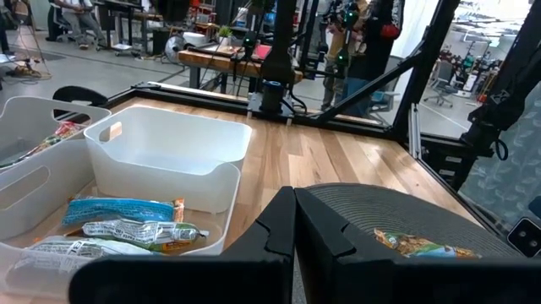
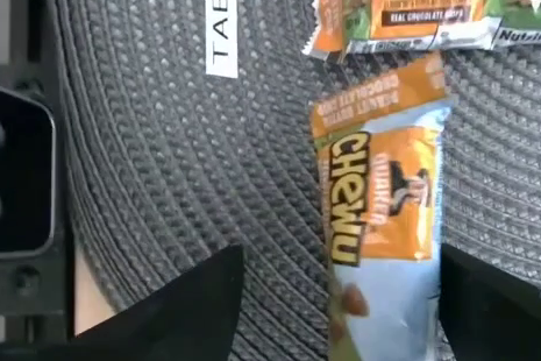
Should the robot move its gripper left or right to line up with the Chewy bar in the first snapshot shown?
left
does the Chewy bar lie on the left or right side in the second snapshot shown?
right
